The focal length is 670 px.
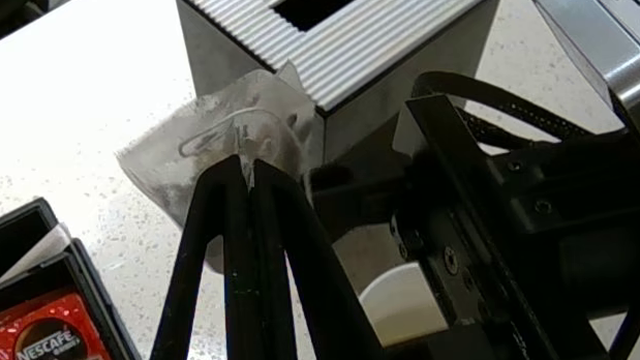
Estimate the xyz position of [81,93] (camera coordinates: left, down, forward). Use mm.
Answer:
(203, -74, 548)

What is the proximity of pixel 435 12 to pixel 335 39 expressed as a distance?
5.7 centimetres

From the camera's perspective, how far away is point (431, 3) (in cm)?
39.5

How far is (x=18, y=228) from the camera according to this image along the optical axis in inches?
15.01

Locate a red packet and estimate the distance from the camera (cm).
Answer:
(49,355), 37.7 cm

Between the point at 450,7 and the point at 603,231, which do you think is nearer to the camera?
the point at 603,231

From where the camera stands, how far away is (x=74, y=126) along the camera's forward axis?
0.529 meters

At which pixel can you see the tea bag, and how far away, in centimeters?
(218, 135), 14.0 centimeters

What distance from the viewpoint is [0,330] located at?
14.64 inches

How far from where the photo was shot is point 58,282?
383 mm

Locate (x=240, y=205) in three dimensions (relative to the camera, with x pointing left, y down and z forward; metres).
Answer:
(0.014, 0.004, 0.117)

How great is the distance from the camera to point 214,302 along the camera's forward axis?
0.448 meters

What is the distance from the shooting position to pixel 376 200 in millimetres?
239

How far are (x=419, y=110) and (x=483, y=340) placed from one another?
0.078 metres

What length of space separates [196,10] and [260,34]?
0.044 m

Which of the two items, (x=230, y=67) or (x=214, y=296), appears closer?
(x=230, y=67)

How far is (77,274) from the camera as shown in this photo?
37.3cm

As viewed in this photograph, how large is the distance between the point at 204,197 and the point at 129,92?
1.490 feet

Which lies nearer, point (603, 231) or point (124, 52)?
point (603, 231)
